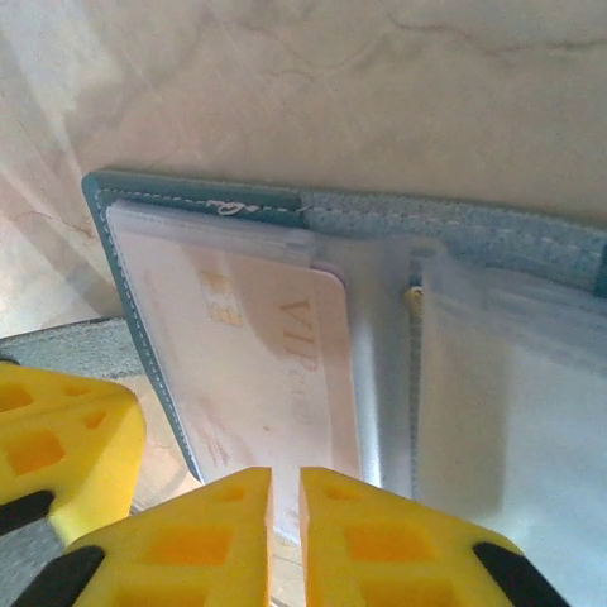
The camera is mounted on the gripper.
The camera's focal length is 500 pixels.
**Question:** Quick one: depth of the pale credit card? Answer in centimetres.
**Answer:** 9.5

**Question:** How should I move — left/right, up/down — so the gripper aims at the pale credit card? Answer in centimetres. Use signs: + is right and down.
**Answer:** -0.7, -2.5

